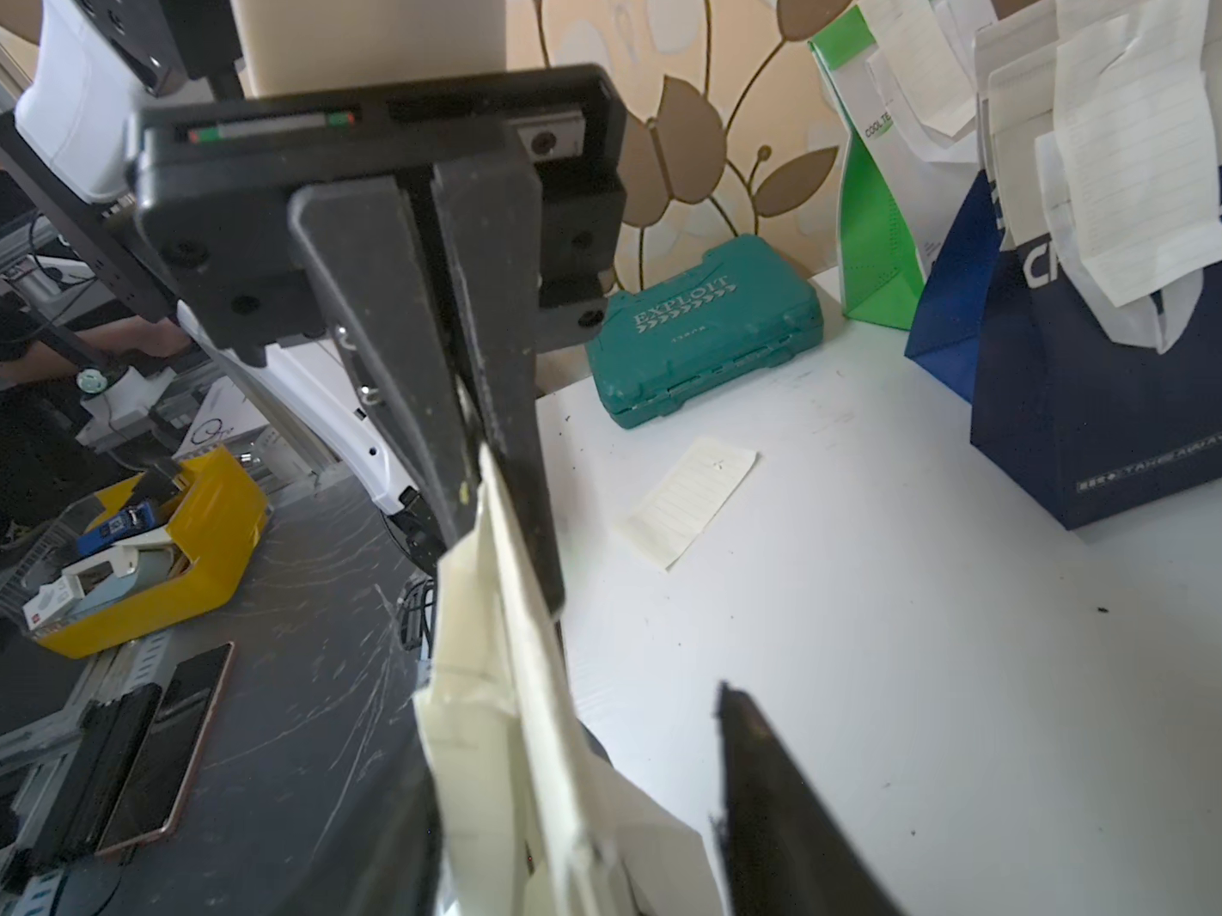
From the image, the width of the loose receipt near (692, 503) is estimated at 6.1 centimeters.
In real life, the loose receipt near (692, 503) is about 13.2 centimeters long.
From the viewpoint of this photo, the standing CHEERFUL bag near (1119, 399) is 35.0 centimeters away.
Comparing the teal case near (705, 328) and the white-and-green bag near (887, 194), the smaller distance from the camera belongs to the white-and-green bag.
